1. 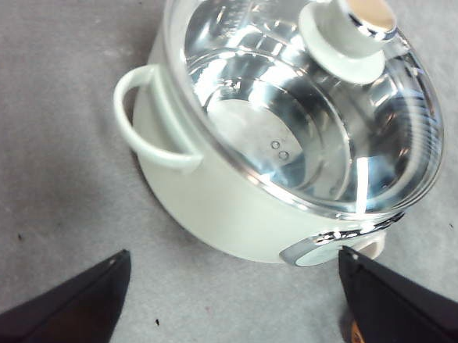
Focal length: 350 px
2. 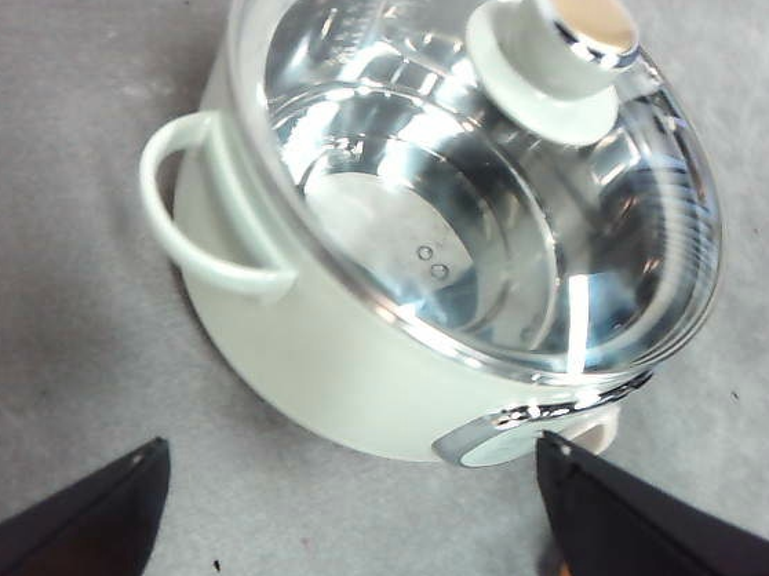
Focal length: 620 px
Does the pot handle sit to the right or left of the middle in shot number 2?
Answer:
left
